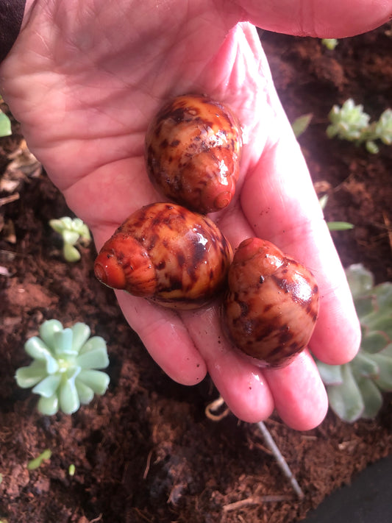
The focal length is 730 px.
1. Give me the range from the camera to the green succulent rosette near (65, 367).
Around 27.8 centimeters.
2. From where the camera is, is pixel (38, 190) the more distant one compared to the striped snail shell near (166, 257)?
Yes.
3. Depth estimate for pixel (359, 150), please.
Around 36.7 centimeters.
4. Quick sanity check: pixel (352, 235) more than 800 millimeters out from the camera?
No.
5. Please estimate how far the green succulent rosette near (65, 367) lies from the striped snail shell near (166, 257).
Around 6.4 centimeters.
